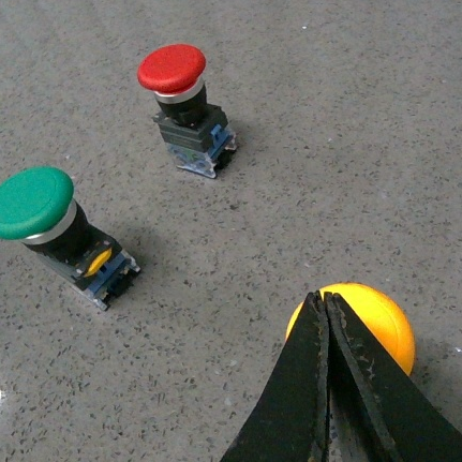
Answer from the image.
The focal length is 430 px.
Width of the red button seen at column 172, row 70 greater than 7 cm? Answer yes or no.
no
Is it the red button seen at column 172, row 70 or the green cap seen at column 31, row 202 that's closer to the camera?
The green cap is nearer the lens.
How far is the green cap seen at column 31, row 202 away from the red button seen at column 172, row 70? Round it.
They're about 0.10 m apart.
